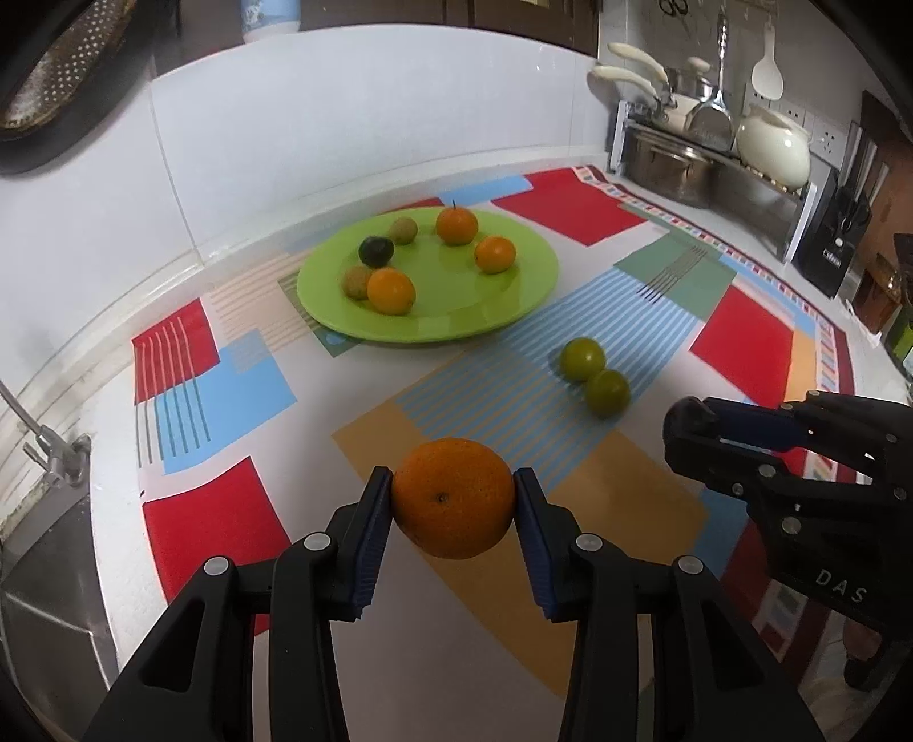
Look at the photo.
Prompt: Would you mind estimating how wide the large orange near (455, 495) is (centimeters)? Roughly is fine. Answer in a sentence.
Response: The real width of the large orange near (455, 495) is roughly 4 cm.

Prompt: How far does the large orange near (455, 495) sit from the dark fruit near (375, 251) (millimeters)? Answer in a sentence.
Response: Going straight from the dark fruit near (375, 251) to the large orange near (455, 495) covers 246 mm.

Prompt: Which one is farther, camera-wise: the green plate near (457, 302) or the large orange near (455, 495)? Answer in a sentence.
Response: Measured from the camera, the farther of the green plate near (457, 302) and the large orange near (455, 495) is the green plate.

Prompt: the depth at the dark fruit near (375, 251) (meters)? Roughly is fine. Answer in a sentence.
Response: The dark fruit near (375, 251) has a depth from the camera of 0.28 m.

